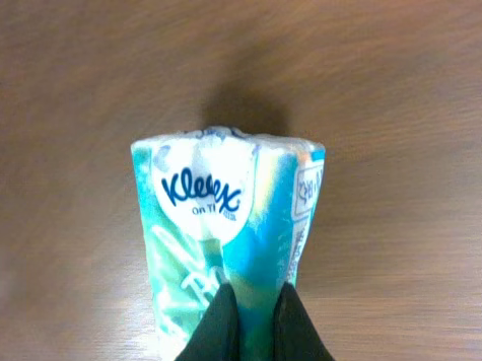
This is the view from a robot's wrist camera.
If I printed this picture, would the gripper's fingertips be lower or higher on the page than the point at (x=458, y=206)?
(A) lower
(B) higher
A

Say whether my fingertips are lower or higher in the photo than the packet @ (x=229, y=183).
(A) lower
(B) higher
A

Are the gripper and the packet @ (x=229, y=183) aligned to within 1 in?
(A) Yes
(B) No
B

